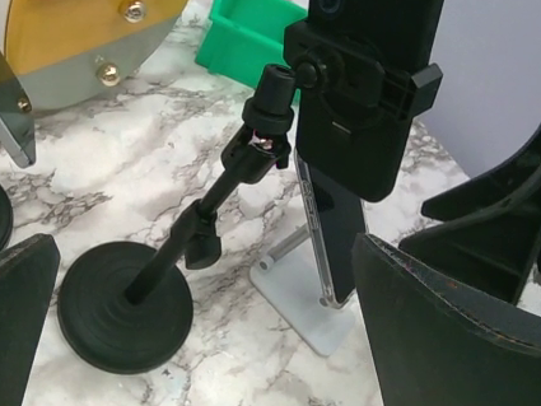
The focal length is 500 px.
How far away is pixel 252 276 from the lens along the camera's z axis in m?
0.49

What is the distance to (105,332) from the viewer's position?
1.230ft

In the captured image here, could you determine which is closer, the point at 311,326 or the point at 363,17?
the point at 363,17

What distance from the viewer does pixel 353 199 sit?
0.43 meters

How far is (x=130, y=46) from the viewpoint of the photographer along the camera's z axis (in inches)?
18.78

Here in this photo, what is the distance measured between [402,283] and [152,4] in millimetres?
416

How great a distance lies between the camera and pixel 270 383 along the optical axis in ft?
1.44

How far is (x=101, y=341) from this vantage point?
37.1 cm

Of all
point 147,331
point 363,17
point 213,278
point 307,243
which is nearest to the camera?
point 363,17

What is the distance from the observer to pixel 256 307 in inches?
18.74

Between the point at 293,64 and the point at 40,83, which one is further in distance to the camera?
the point at 40,83

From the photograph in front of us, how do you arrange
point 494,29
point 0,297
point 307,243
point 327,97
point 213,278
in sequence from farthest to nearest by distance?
point 494,29 > point 307,243 > point 213,278 > point 327,97 > point 0,297

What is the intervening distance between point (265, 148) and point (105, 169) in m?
0.26

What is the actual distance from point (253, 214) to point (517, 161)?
25.6cm

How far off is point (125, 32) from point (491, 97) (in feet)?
1.88

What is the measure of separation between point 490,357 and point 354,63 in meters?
0.21

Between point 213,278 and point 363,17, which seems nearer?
point 363,17

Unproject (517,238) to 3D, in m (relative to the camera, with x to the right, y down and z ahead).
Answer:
(0.151, 0.022, 0.319)

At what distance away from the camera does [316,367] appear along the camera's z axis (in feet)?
1.55

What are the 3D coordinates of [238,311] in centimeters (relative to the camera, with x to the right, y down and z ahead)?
(-3.0, 10.0, 46.4)

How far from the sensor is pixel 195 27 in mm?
681

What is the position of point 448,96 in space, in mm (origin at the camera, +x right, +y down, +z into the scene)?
(286, -173, 822)

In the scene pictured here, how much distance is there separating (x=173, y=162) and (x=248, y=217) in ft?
0.33
